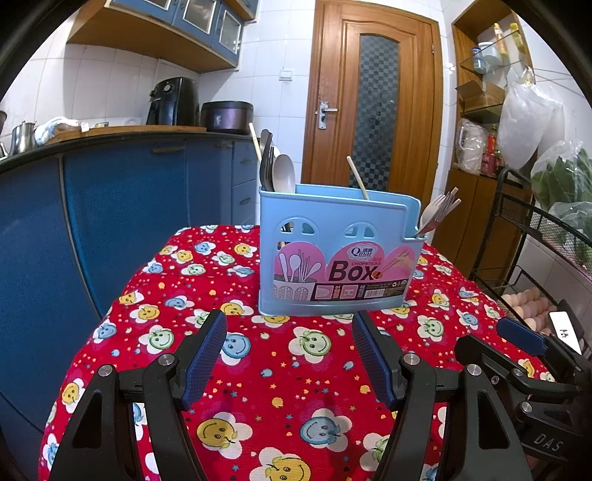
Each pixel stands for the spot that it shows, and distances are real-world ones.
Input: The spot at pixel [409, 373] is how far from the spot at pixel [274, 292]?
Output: Somewhere around 18.8 cm.
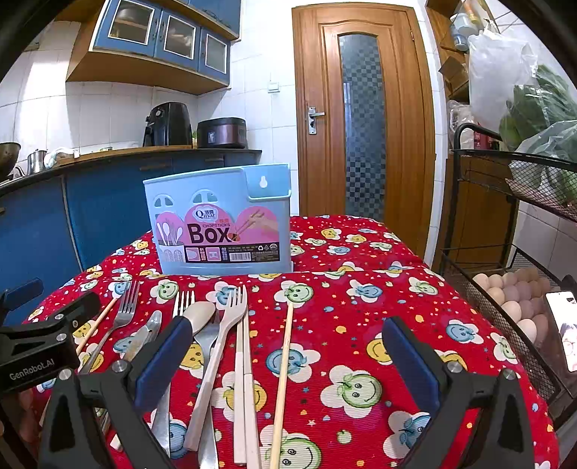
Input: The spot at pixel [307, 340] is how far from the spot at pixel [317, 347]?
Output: Somewhere around 1.2 cm.
